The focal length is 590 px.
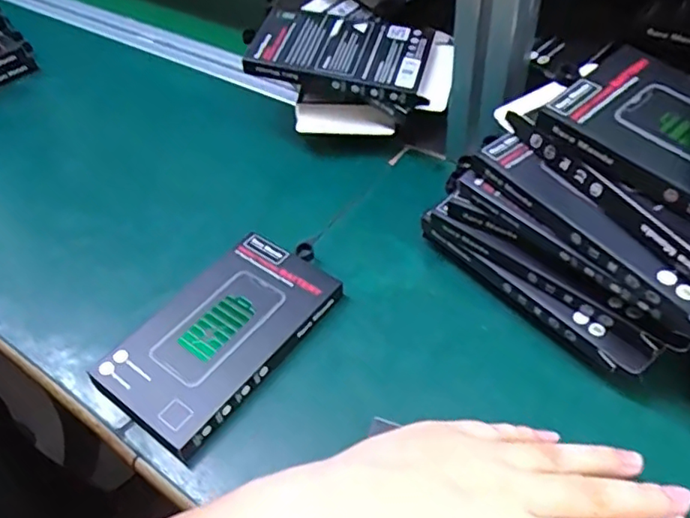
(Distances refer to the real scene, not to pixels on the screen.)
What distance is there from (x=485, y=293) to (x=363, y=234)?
90mm

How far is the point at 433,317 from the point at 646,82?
167 mm

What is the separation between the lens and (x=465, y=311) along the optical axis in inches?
13.81

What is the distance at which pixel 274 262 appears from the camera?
369 mm

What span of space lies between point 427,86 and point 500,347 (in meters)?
0.203

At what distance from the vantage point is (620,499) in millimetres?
245

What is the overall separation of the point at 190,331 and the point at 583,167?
0.226 metres

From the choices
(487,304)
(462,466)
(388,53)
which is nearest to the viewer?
(462,466)

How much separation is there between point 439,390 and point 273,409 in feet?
0.298

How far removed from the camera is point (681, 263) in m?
0.258

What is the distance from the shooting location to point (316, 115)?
446 mm

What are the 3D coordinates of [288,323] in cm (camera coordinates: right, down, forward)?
(-3.2, 3.6, 33.4)

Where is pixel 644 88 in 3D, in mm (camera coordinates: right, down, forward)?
(148, -84, 291)

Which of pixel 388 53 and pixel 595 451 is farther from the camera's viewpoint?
pixel 388 53

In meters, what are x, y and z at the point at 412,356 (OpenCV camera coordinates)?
(0.039, 0.055, 0.336)

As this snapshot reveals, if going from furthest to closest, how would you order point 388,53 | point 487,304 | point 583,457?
point 388,53, point 487,304, point 583,457

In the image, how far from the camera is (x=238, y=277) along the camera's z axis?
36.0 centimetres

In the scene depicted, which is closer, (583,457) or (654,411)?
(583,457)

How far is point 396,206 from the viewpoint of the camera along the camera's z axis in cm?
40.9

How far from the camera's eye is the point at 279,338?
328 mm

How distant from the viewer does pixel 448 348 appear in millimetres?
338

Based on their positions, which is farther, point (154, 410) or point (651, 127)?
point (154, 410)

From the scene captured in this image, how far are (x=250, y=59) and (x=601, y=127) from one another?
249 millimetres
